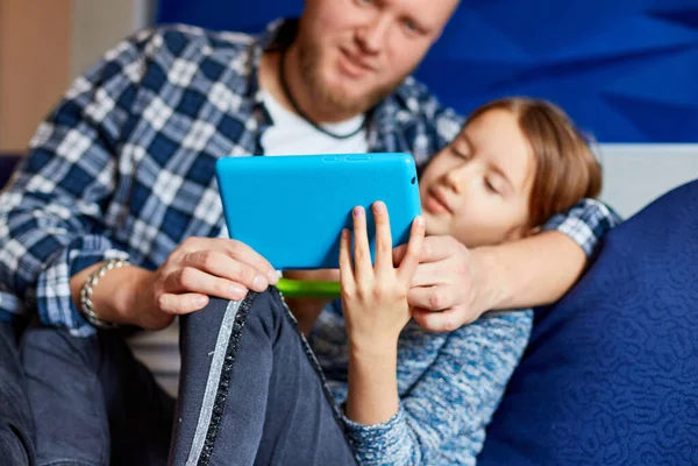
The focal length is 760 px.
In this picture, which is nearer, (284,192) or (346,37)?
(284,192)

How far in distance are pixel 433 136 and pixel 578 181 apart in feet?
1.31

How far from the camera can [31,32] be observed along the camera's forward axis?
292 cm

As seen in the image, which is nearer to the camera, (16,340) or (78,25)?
(16,340)

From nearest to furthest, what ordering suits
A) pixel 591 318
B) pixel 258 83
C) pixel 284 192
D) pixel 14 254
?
pixel 284 192 → pixel 591 318 → pixel 14 254 → pixel 258 83

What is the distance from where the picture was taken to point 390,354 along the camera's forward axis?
0.90 metres

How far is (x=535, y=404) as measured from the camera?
1.00m

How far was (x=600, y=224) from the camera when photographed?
1.19 metres

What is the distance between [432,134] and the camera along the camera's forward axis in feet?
5.11

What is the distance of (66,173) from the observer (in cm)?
133

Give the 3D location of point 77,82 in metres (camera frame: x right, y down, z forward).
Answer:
(-0.51, -0.28, 1.42)

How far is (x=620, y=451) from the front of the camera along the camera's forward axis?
90cm

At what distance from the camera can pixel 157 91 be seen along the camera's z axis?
1.43 m

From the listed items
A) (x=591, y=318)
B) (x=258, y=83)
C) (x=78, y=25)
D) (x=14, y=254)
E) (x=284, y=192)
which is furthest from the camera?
(x=78, y=25)

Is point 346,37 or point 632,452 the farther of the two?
point 346,37

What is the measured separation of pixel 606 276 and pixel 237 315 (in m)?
0.53

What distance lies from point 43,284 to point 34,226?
0.14m

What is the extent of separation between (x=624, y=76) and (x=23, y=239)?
1.25 meters

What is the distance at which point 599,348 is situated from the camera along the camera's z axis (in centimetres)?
99

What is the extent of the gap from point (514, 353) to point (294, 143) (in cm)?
62

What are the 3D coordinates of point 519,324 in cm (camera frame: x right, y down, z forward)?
(24, 13, 109)

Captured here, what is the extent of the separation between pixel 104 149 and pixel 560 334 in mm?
873

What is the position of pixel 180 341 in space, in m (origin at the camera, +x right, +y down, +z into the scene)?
(-0.19, 0.12, 0.87)
